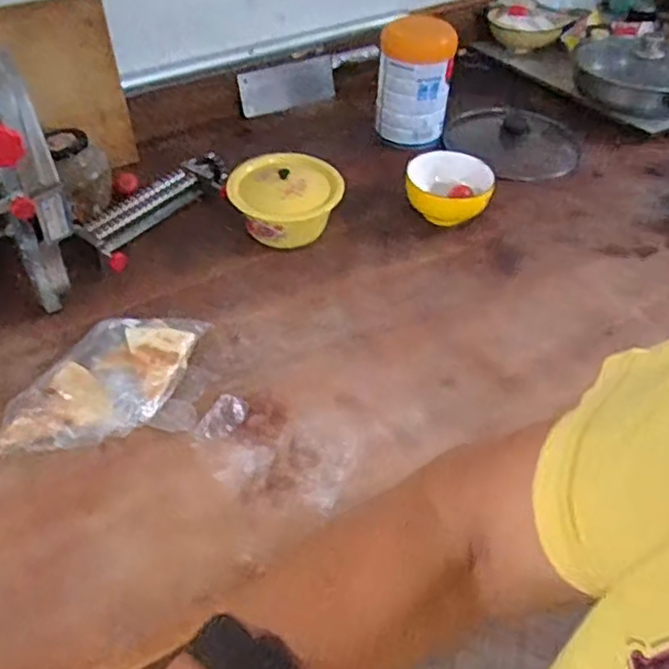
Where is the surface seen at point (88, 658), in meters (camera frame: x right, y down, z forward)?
(-0.230, 0.299, 0.673)

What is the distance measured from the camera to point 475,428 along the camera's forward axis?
0.868m

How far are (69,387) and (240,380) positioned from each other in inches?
8.06

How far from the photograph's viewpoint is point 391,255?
1084 mm

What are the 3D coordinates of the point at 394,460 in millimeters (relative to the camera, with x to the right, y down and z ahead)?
(67, 141, 834)

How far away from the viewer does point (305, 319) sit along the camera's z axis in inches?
38.60

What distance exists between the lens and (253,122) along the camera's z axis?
129.6cm

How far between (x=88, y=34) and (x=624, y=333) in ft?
2.978

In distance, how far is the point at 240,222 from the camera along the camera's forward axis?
1091 millimetres

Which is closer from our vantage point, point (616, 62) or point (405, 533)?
point (405, 533)

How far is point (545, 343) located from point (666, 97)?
0.607 m

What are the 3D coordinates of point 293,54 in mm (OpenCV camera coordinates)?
(-78, -538, 1303)

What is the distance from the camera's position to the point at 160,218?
1.073m

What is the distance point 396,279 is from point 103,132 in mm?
571

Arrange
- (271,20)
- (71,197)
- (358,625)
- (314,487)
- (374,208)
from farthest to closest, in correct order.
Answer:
(271,20), (374,208), (71,197), (314,487), (358,625)

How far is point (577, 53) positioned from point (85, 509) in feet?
3.868

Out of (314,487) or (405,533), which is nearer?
(405,533)

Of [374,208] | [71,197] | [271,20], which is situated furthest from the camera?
[271,20]

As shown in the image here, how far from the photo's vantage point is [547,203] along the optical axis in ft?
3.794

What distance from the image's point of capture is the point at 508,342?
0.951 meters

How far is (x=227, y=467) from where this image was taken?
0.810 meters

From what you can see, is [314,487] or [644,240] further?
[644,240]

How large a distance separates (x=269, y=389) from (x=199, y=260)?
275mm
